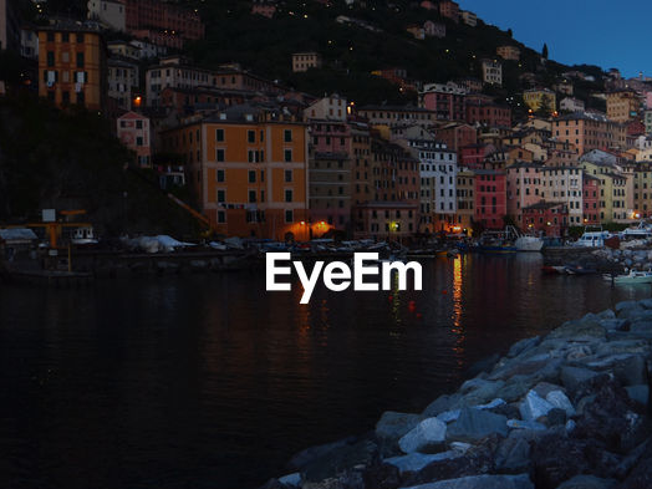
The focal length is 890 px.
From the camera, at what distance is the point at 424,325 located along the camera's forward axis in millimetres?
35974

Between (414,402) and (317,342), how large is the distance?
11147 mm

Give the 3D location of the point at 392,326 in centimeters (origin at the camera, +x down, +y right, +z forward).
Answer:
(335, 274, 3593)

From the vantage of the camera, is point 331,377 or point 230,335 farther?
point 230,335

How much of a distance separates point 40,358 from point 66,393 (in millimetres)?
6895

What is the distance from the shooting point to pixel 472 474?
874 cm

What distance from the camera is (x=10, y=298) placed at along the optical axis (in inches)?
2104

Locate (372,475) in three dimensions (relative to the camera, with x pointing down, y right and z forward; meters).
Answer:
(2.57, 0.53, 9.82)

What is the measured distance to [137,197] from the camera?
3244 inches

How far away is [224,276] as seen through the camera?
6899 cm

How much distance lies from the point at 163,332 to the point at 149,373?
991 cm

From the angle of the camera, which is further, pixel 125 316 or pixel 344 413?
pixel 125 316

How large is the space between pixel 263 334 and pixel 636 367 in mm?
23242

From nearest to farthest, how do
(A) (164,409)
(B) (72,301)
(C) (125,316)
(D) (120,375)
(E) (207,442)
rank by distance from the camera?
(E) (207,442) → (A) (164,409) → (D) (120,375) → (C) (125,316) → (B) (72,301)

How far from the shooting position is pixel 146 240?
253 feet

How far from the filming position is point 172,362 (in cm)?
2817

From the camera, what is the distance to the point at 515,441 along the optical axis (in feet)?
31.0

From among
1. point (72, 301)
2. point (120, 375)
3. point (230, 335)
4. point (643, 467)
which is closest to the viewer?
point (643, 467)

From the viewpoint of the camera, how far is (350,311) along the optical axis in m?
42.4

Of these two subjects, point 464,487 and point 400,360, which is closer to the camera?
point 464,487

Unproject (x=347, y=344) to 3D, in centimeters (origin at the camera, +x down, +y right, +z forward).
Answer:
(347, 82, 3095)

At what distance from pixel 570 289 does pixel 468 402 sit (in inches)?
1611

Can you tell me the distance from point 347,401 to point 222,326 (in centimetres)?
1715
